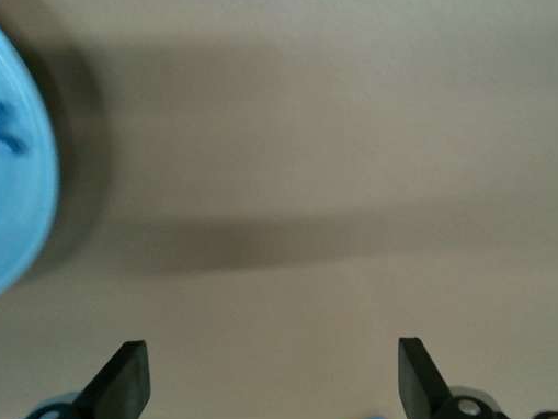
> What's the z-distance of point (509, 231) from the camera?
Approximately 25.8 centimetres.
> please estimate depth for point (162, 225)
Roughly 24.9 centimetres from the viewpoint.
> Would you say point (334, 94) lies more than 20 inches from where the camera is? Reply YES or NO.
NO
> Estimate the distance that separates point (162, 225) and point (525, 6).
Close to 22.7 centimetres.
